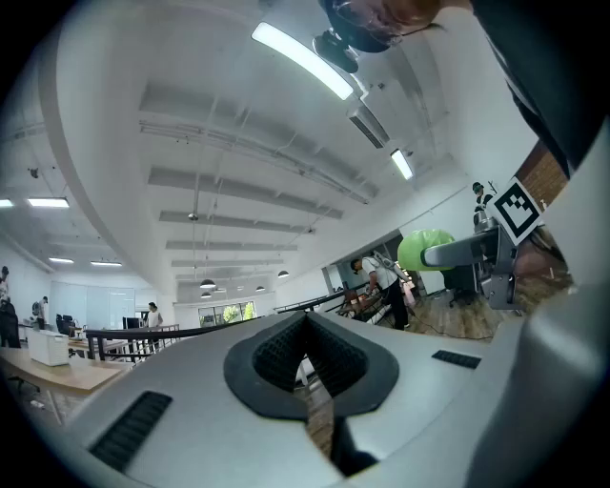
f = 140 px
Find the distance between pixel 303,280 and the camera. Give it in metres.
6.87 m
please estimate depth for pixel 194,240
Give it in metres.
4.27 m
Depth-wise, pixel 199,252 or pixel 262,277: which comes first?
pixel 199,252
